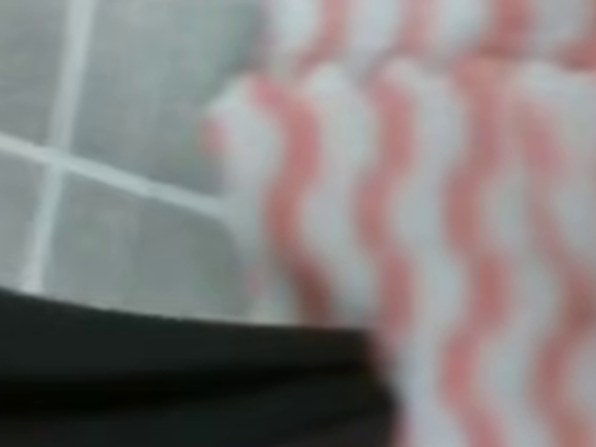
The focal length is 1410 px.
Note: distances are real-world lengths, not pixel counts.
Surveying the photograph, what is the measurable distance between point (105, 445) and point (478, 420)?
0.145 ft

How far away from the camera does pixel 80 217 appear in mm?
236

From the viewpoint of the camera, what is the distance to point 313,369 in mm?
175

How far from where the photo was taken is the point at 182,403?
16.4cm

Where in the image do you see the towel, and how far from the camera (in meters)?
(564, 306), 0.163 meters

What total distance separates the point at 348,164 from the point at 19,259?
0.071m

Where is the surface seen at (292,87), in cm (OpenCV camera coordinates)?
(-0.1, -2.0, 20.9)

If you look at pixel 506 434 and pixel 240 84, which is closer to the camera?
pixel 506 434

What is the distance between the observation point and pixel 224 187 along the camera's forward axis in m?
0.218

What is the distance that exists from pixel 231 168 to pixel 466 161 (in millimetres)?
42

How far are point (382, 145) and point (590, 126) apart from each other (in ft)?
0.118

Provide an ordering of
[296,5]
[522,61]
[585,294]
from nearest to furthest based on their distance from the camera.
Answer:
1. [585,294]
2. [522,61]
3. [296,5]

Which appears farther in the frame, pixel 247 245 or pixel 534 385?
pixel 247 245

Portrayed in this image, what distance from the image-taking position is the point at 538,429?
162 millimetres

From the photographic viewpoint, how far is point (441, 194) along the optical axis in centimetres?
19.1

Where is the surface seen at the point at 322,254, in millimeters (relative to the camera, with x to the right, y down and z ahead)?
(3, 4, 202)

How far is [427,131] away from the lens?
193 mm

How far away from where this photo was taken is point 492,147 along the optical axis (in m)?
0.186
